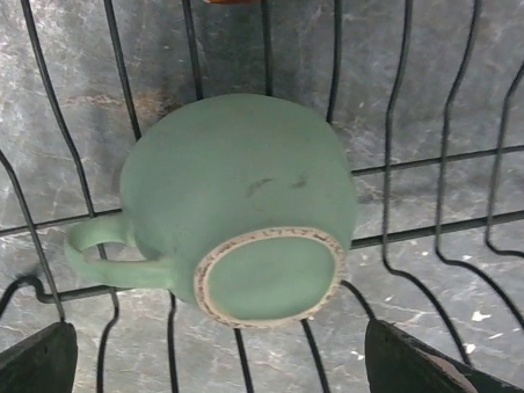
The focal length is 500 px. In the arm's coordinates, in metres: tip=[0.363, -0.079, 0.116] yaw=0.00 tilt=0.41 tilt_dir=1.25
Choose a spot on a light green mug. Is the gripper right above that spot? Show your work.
Light green mug: at (237, 189)
Where the gripper would land: (211, 304)
Gap right in the image ≈ 0.009 m
Gap up in the image ≈ 0.035 m
Image right, in the arm's axes = (cos(yaw), sin(yaw)) = (cos(0.00), sin(0.00)) = (1.000, 0.000)
Image up, in the arm's axes = (-sin(yaw), cos(yaw)) = (0.000, 1.000)
Move = gap right * image right + gap up * image up = 0.009 * (1.000, 0.000) + 0.035 * (0.000, 1.000) = (0.009, 0.035) m
Goal = tip + move = (0.363, -0.079) + (0.009, 0.035) = (0.372, -0.044) m
Distance to move = sqrt(0.009^2 + 0.035^2) = 0.036 m
Lined up (within 0.02 m)? 0.036 >= 0.02, so no
